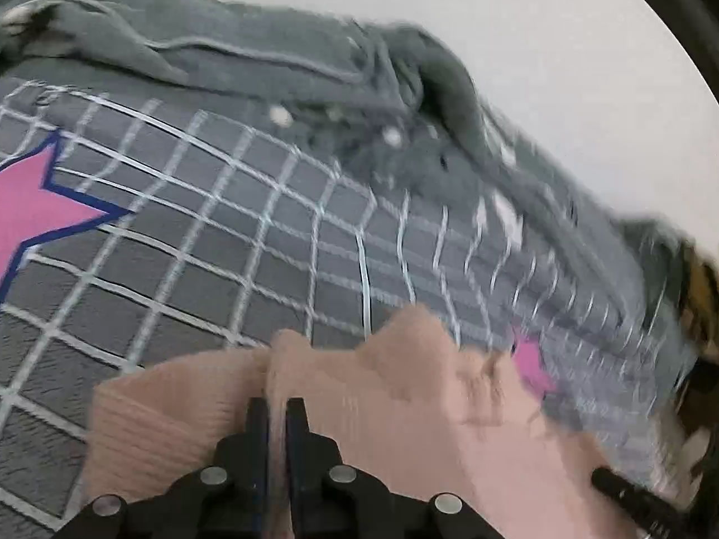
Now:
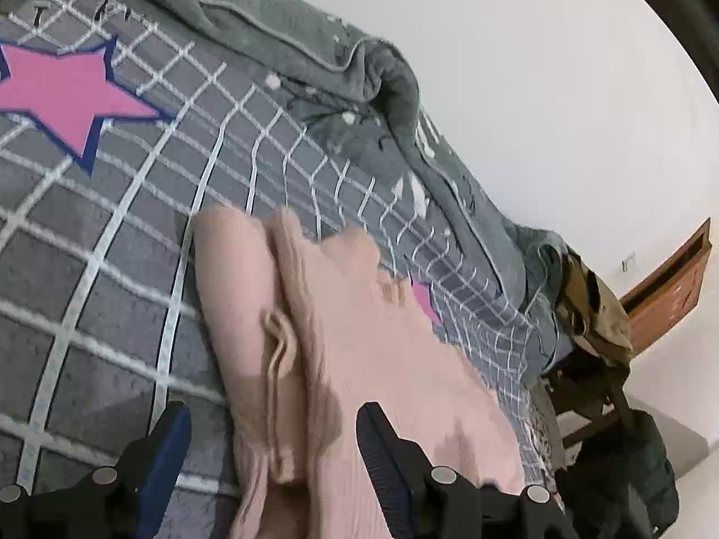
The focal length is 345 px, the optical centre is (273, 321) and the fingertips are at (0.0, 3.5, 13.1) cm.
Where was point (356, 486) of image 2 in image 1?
out of view
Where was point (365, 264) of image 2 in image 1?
[434, 365]
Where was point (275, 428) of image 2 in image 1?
out of view
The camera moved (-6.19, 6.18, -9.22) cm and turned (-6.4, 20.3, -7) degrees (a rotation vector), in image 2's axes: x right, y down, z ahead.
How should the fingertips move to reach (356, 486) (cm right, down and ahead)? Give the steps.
In image 1: out of view, so can't triangulate
Estimated depth: about 12.6 cm
Right of the camera: about 3.4 cm
Down from the camera: about 6.7 cm
Offset = (right, down, depth) - fingertips = (3.4, 6.7, 12.6) - (0.0, 3.5, 13.1) = (3.4, 3.2, -0.5) cm
Between the fingers? no
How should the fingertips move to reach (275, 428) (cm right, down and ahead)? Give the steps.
In image 1: out of view, so can't triangulate
Estimated depth: about 13.0 cm
Right of the camera: about 0.1 cm
Down from the camera: about 4.2 cm
Offset = (right, down, depth) - fingertips = (0.1, 4.2, 13.0) - (0.0, 3.5, 13.1) = (0.1, 0.7, -0.1) cm
Between the fingers? yes
